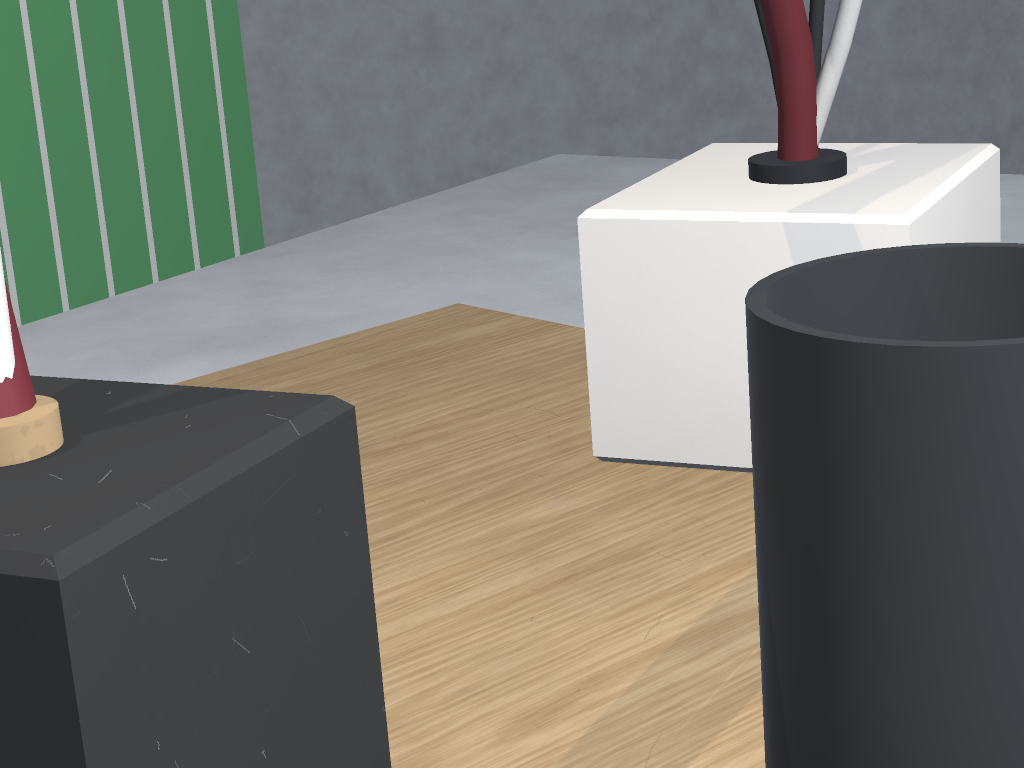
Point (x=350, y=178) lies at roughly 392.1 cm from the camera.
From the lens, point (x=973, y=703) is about 30.9 cm away.
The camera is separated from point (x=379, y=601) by 46.1 cm.
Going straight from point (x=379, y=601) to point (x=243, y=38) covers 339.7 cm.
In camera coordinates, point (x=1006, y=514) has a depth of 30.0 cm.
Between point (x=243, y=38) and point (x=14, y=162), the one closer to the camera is point (x=14, y=162).
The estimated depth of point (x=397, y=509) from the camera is 52.1 cm.
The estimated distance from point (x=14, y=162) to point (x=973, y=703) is 81.8 cm.
